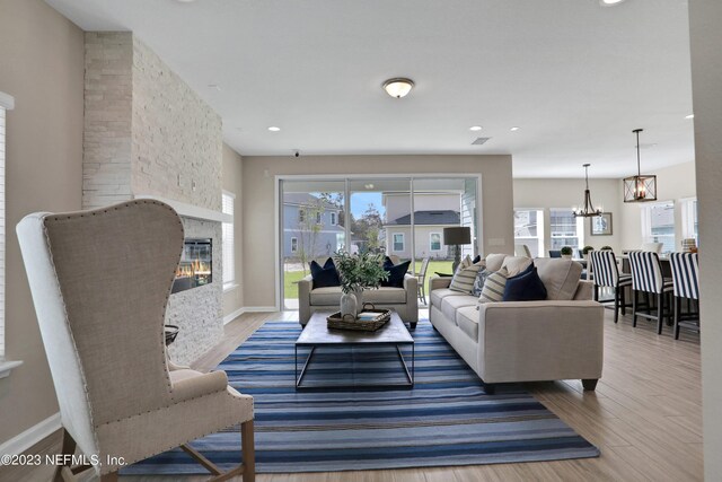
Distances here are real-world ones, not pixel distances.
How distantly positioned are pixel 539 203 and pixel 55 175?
374 inches

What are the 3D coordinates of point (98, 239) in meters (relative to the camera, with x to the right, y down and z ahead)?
(-0.86, 0.00, 1.23)

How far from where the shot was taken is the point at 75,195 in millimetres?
2783

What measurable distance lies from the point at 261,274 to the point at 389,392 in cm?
425

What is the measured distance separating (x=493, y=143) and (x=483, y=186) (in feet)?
3.04

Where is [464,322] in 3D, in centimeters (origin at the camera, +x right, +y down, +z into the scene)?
(91, 72, 331)

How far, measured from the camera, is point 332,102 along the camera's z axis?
4.27 metres

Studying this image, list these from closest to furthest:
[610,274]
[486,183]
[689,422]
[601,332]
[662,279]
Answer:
[689,422] < [601,332] < [662,279] < [610,274] < [486,183]

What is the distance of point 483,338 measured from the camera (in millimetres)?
2828

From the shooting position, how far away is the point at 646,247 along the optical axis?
24.8ft

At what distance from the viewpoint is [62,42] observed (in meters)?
2.68

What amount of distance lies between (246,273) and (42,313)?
5.35m

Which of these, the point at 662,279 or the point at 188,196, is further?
the point at 662,279

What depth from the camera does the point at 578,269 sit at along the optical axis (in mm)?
3016

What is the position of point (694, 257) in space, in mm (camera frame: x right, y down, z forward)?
(3696, 188, 4152)

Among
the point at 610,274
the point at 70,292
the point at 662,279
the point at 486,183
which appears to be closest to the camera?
the point at 70,292

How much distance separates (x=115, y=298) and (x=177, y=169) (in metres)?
2.71

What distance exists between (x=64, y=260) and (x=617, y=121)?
20.0 feet

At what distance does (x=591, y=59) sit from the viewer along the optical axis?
10.9 ft

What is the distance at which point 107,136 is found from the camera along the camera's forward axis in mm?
2883

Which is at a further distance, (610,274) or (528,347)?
(610,274)

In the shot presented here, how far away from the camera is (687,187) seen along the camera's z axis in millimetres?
7863

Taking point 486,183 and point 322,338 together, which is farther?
point 486,183
